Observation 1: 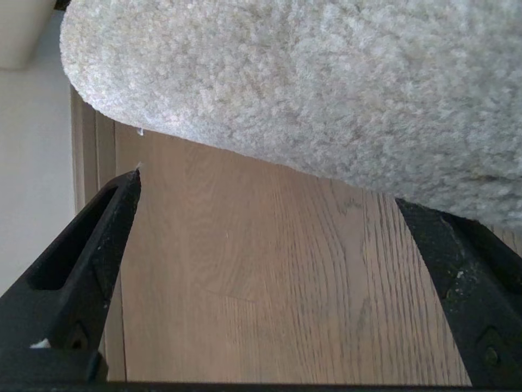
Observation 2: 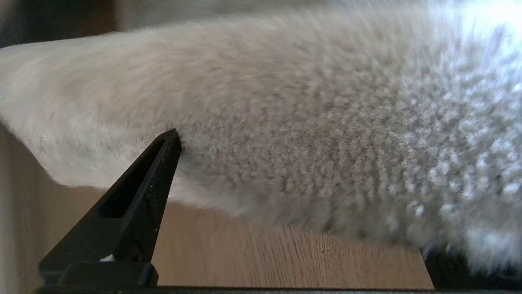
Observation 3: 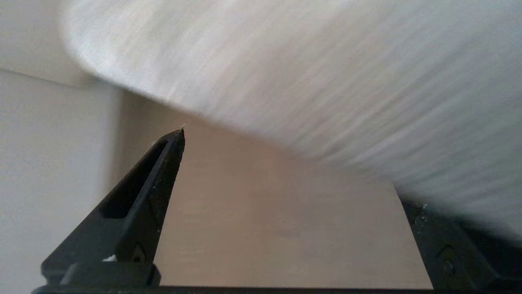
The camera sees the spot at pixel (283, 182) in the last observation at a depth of 35.9 centimetres.
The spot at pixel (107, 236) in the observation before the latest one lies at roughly 6.6 centimetres from the camera.
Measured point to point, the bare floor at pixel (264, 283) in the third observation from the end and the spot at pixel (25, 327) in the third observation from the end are 30.1 centimetres apart.
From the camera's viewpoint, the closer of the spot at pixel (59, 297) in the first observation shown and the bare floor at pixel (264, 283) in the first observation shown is the spot at pixel (59, 297) in the first observation shown.
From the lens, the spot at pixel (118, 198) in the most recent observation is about 7.9 centimetres away.
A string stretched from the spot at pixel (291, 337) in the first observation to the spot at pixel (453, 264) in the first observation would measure 25.9 centimetres.
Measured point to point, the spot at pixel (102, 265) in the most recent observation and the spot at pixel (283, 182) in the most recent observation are 30.9 centimetres apart.
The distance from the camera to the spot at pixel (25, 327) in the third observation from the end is 6.2 centimetres.
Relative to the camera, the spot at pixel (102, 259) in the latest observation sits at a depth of 6.1 centimetres.
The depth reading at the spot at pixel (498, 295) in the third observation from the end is 7.5 centimetres.
